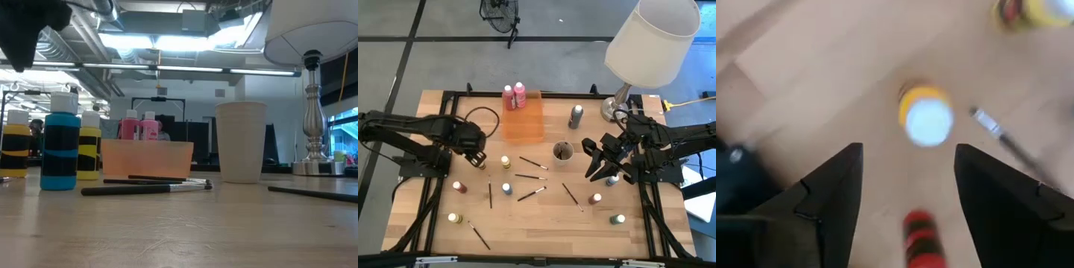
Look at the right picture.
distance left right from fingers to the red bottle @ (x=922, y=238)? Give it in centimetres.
From here, 2.4 cm right.

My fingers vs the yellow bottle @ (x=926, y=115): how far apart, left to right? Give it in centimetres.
Looks like 1.7 cm right.

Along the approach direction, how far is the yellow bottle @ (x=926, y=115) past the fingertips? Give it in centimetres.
It's 6.7 cm.

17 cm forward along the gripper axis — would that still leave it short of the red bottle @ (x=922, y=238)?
no

